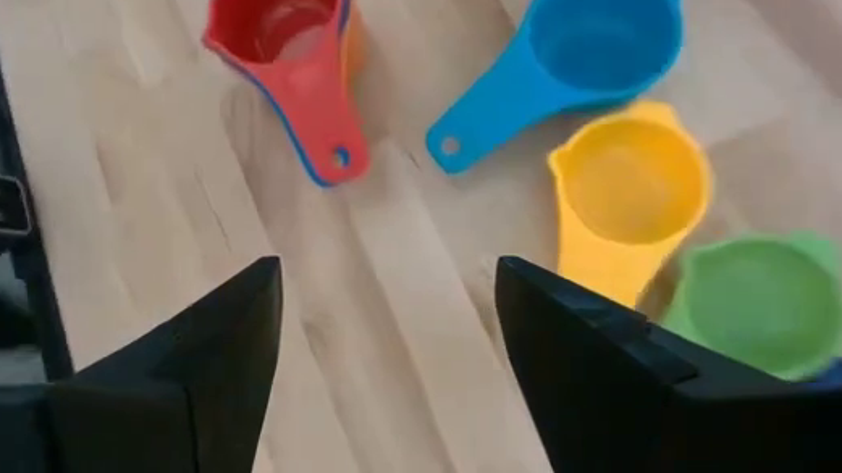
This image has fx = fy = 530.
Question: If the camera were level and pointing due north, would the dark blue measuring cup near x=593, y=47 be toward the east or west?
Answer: east

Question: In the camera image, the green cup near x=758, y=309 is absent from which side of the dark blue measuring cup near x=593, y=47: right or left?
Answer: left

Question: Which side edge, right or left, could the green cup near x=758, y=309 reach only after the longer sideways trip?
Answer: left

